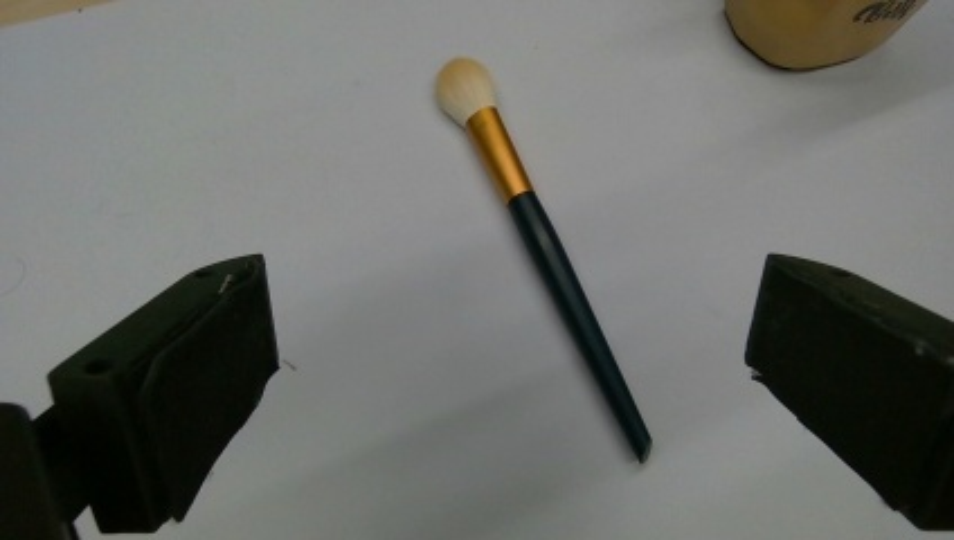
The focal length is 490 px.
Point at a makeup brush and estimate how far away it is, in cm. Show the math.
Location: (464, 84)
Endpoints: (450, 62), (647, 456)
Apparent size = √((647 - 450)² + (456 - 62)²) = 441 px
Actual size ≈ 17.8 cm
Depth = focal length · actual size / apparent size = 490 · 17.8 / 441 = 19.8 cm
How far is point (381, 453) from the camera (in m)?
0.16
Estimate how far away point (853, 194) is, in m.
0.21
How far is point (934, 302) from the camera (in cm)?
18.4
